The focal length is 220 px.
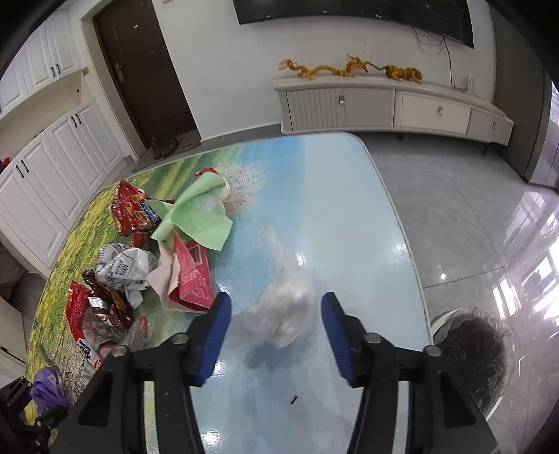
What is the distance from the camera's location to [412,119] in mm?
900

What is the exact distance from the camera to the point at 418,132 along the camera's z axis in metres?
0.955

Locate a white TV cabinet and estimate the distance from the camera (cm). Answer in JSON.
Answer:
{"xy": [384, 105], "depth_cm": 86.3}

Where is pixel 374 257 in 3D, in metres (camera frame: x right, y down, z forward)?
(0.077, 0.011, 0.157)

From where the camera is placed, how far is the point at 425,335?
0.365 ft

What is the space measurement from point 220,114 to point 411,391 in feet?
5.082

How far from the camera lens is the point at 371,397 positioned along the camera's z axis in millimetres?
45

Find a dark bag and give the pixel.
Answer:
(472, 353)

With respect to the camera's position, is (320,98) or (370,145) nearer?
(320,98)

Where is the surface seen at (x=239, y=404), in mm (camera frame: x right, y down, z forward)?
(-24, 105, 110)

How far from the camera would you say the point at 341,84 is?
0.806m

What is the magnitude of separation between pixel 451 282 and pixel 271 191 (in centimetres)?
71.0

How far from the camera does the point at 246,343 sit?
0.448 feet

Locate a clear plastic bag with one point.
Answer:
(283, 314)

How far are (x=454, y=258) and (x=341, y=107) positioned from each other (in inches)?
34.68

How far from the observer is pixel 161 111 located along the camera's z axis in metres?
1.641

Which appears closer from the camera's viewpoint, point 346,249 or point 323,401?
point 323,401

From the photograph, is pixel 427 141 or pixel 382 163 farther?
pixel 427 141

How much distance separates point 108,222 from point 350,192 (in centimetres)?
36.4

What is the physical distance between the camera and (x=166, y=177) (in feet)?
1.024
